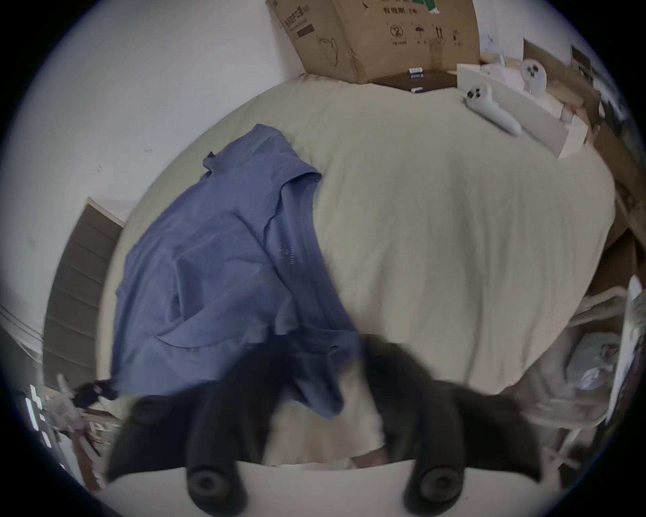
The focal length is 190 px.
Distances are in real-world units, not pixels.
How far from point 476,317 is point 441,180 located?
14.5 centimetres

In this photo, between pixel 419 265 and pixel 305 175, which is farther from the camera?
pixel 305 175

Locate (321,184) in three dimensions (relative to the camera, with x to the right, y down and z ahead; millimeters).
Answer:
(-1, -91, 224)

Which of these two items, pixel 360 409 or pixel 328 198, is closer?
pixel 360 409

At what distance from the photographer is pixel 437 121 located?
0.212m

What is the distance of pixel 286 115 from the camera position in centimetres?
37.3

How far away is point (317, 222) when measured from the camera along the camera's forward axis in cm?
20.2

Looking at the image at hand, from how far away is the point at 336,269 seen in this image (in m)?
0.174

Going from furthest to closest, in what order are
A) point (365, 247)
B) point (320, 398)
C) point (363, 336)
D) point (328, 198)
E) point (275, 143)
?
point (275, 143) → point (328, 198) → point (365, 247) → point (363, 336) → point (320, 398)

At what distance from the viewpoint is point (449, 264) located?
14.1 cm

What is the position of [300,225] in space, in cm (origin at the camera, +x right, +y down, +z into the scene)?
(-2.4, -3.5, 19.7)

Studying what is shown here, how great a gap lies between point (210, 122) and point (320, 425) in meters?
1.180

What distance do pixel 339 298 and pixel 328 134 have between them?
0.264 meters

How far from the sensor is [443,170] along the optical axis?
0.177 metres

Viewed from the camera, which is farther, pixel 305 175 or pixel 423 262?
pixel 305 175

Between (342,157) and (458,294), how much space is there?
215mm

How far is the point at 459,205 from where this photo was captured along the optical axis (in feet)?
0.513

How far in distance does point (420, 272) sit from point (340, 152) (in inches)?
7.65

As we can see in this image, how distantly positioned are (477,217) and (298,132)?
324 mm

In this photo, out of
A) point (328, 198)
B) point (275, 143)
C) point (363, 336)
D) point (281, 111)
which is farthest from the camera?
point (281, 111)

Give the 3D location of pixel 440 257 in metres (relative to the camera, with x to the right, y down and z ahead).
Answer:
(0.103, -0.001, 0.146)

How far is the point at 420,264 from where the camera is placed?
151 millimetres

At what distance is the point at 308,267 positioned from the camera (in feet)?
0.582
